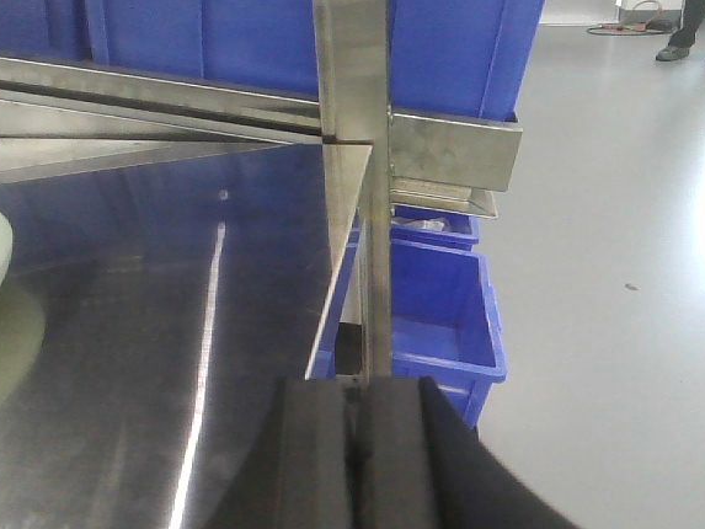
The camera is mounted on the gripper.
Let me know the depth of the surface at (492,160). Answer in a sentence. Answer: The range from the camera to the surface at (492,160) is 61.7 cm.
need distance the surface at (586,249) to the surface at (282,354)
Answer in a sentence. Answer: The 3D distance between the surface at (586,249) and the surface at (282,354) comes to 178.2 cm.
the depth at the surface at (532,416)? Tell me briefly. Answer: The depth at the surface at (532,416) is 133.7 cm.
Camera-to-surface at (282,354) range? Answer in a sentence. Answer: The distance between the lens and the surface at (282,354) is 32.1 cm.
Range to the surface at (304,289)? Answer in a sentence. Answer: The distance between the camera and the surface at (304,289) comes out to 37.0 cm.
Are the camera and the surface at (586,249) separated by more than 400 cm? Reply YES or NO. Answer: NO
